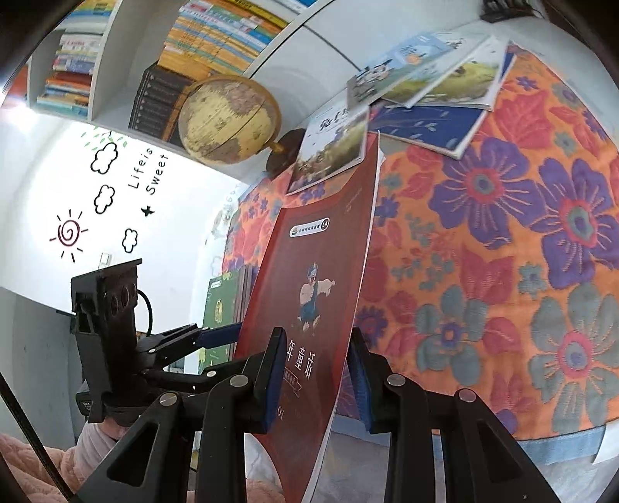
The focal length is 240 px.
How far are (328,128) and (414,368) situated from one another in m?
0.40

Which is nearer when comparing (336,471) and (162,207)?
(336,471)

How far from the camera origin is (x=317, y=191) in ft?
1.13

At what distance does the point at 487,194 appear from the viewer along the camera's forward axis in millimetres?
158

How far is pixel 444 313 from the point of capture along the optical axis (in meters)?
0.17

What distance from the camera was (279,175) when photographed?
17.24 inches

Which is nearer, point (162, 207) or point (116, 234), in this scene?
point (116, 234)

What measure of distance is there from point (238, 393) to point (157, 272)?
5.515ft

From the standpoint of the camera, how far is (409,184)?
0.22m

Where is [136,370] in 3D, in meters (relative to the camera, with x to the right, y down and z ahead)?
(-0.131, 0.072, 0.131)

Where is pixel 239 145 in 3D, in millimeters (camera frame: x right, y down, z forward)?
(-129, -227, 364)

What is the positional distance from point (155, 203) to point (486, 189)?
1.92 metres

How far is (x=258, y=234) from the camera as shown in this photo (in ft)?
1.48

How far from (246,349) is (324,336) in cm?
10.0

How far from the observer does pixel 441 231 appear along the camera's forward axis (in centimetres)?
18.8

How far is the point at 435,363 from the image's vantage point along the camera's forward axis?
16.3 cm

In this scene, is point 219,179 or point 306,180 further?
point 219,179

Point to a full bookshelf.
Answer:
(217, 35)
